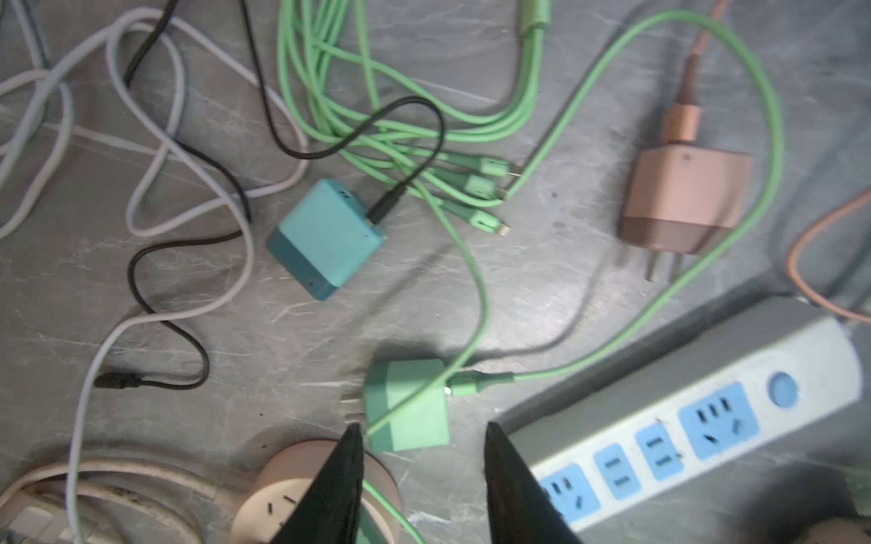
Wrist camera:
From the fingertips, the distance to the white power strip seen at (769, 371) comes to 18.3 centimetres.
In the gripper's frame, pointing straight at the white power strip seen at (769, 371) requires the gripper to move down.
